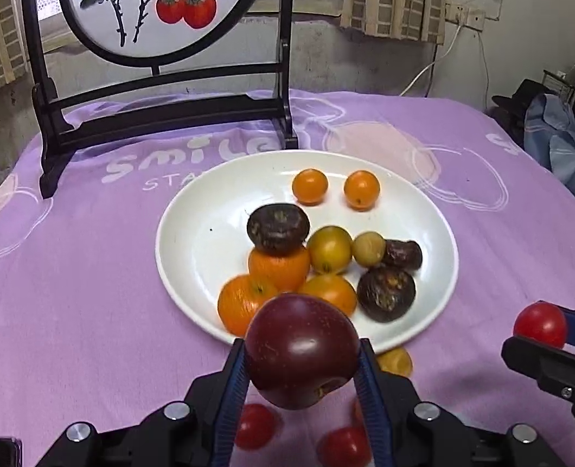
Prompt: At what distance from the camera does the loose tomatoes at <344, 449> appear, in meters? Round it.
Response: 0.15 meters

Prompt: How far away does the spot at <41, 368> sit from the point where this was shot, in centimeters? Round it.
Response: 19 centimeters

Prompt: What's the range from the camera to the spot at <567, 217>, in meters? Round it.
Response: 0.36 meters

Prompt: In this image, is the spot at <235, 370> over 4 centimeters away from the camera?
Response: yep

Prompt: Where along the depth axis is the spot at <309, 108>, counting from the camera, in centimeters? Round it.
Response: 53 centimeters

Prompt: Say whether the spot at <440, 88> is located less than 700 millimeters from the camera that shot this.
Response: nope

